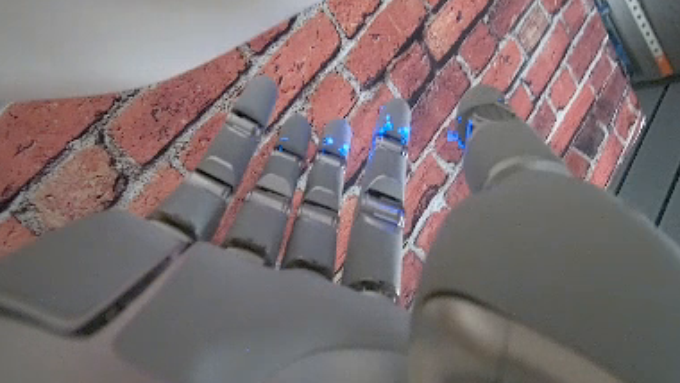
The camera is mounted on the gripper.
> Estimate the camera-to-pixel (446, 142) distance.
670mm
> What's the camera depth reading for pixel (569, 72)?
829mm
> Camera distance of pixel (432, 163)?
655mm
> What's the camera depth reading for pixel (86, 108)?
431mm
